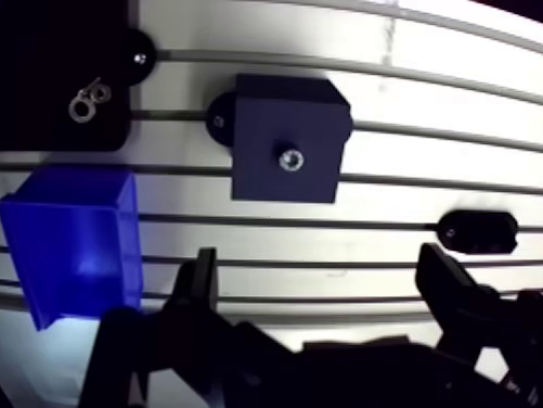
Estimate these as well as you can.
**which of the surface at 409,25 and the surface at 321,307 does the camera see from farther away**
The surface at 321,307 is farther.

**Tell me the distance from the viewpoint to the surface at 242,107.**
About 25.6 centimeters from the camera.

**Say whether the surface at 115,267 is located less than 30 centimeters from the camera that shot this. Write 1 for yes and 0 for no.**
0

**Pick the nearer of the surface at 15,283 and the surface at 23,276.**
the surface at 23,276

**What's the range from the camera to the surface at 441,112?**
Its depth is about 34.0 centimeters.

